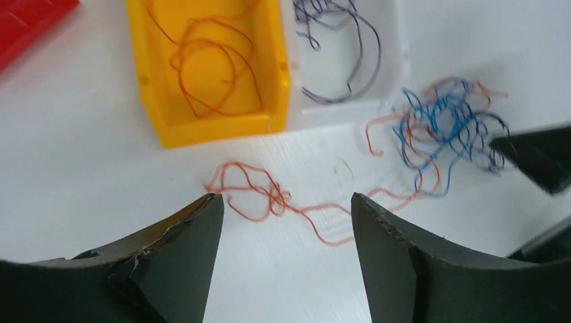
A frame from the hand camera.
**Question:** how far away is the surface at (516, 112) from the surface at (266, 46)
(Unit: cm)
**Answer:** 37.6 centimetres

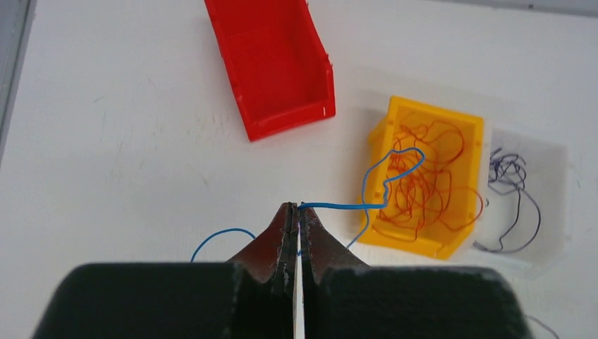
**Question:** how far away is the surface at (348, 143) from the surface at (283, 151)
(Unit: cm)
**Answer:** 9.5 centimetres

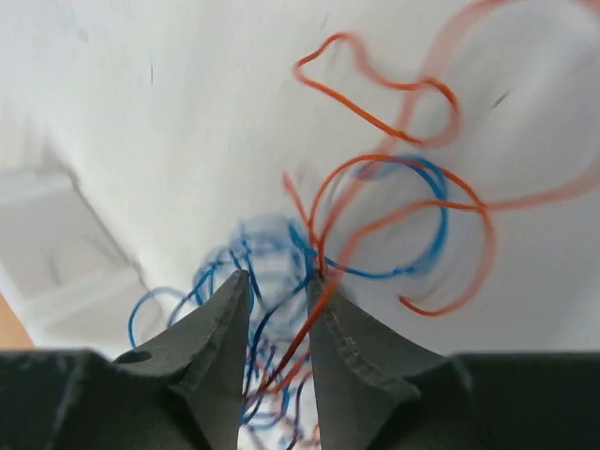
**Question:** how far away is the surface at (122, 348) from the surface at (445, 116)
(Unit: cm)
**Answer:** 22.1 centimetres

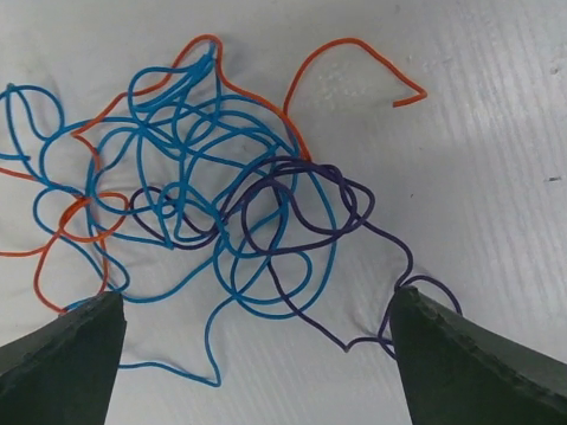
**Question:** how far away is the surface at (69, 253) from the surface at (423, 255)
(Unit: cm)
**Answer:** 16.3 centimetres

